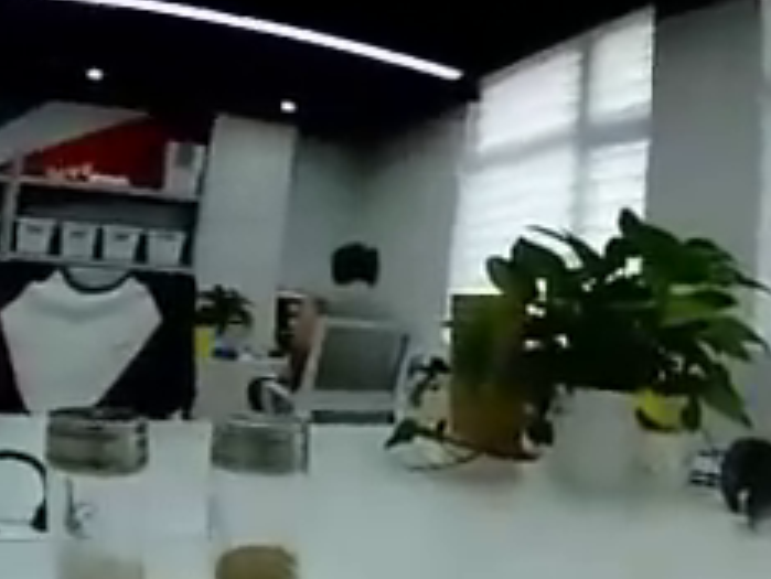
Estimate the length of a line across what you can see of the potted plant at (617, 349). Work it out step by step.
Physical size ≈ 28.7 cm
Endpoints: (524, 377), (740, 313)
Size in pixels = √((740 - 524)² + (377 - 313)²) = 225 px
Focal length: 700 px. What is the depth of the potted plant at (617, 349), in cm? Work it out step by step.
Depth = focal length × physical size / size in pixels = 700 × 28.7 / 225 = 89.3 cm
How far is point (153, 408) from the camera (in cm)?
105.1
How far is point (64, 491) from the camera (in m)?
0.28
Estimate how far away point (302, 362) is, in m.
2.58
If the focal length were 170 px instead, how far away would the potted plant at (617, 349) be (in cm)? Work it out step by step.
Depth = focal length × physical size / size in pixels = 170 × 28.7 / 225 = 21.7 cm
